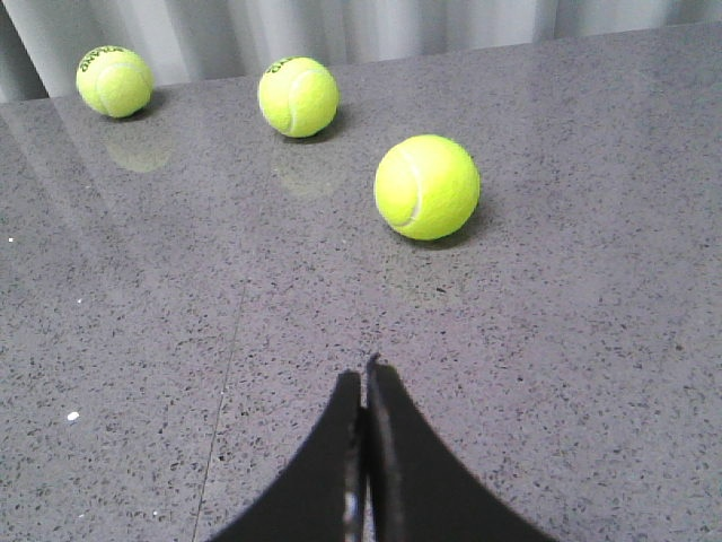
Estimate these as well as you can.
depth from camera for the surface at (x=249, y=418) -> Its depth is about 278 millimeters.
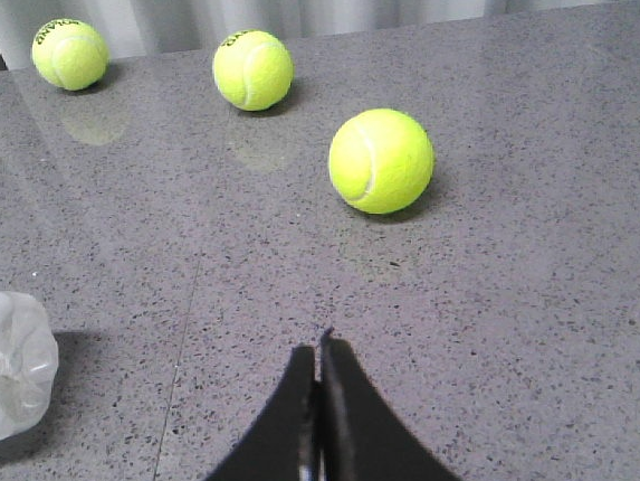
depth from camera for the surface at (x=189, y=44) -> Its depth is about 642 millimeters.
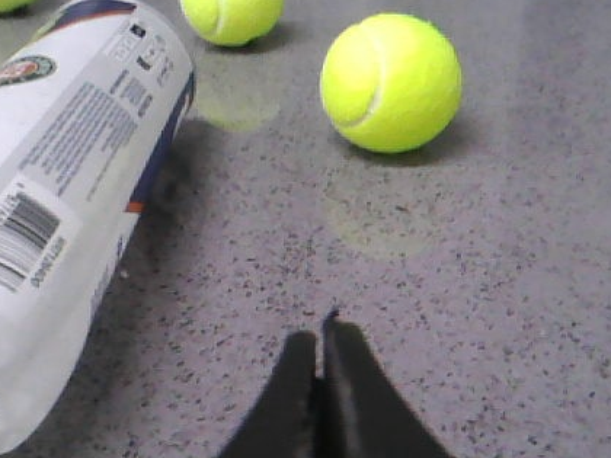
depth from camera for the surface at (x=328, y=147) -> Its depth is about 357 millimeters.
